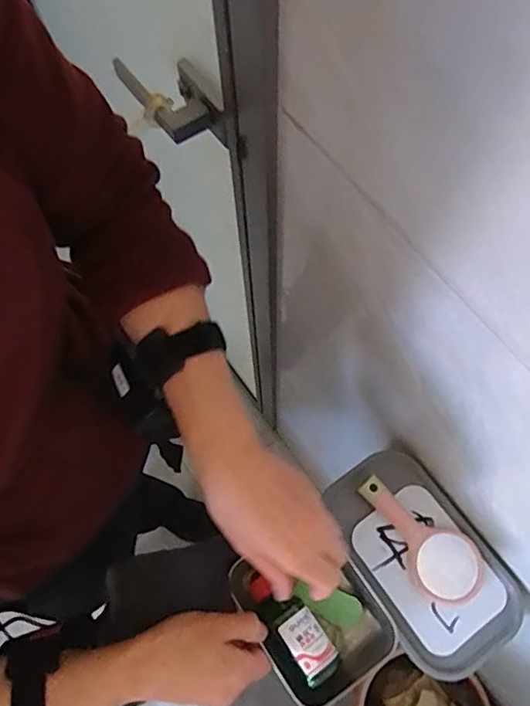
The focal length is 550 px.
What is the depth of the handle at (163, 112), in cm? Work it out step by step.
Endpoints: (113, 59), (226, 146)
Actual size ≈ 13.4 cm
Apparent size = √((226 - 113)² + (146 - 59)²) = 143 px
Depth = focal length · actual size / apparent size = 550 · 13.4 / 143 = 51.5 cm
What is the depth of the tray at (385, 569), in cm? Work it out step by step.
Endpoints: (347, 473), (492, 654)
Actual size ≈ 23.3 cm
Apparent size = √((492 - 347)² + (654 - 473)²) = 232 px
Depth = focal length · actual size / apparent size = 550 · 23.3 / 232 = 55.2 cm
